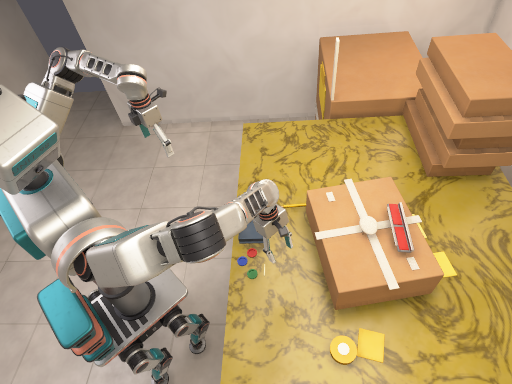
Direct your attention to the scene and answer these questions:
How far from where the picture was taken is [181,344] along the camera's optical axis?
6.613 feet

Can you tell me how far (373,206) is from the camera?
141.6 centimetres

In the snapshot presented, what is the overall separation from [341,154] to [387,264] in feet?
2.51

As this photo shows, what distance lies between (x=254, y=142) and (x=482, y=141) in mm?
1107

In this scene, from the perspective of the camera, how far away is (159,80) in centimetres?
302.0

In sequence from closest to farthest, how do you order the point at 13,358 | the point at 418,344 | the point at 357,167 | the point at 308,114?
the point at 418,344 → the point at 357,167 → the point at 13,358 → the point at 308,114

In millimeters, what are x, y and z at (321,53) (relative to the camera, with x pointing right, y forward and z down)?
(454, 2381, -959)

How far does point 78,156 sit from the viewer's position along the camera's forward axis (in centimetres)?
318.9

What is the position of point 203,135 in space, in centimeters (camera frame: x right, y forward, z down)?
(-49.2, 322.3, -53.0)

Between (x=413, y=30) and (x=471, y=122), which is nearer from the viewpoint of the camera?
(x=471, y=122)

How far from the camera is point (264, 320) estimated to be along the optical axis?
1315mm

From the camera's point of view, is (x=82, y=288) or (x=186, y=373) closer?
(x=186, y=373)

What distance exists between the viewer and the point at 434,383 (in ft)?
3.72

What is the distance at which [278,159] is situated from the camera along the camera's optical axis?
6.129 feet

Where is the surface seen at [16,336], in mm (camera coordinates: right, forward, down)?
(-1488, 2136, 898)

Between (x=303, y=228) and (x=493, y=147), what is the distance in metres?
0.92

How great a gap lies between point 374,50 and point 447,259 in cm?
150.9

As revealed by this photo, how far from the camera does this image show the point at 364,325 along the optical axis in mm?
1271

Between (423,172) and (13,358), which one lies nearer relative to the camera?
(423,172)

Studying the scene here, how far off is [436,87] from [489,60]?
234 millimetres

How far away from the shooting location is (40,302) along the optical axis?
136.6 centimetres

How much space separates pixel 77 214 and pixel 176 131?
2474mm

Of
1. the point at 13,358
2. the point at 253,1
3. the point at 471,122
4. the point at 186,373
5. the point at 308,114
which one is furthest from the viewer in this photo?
the point at 308,114
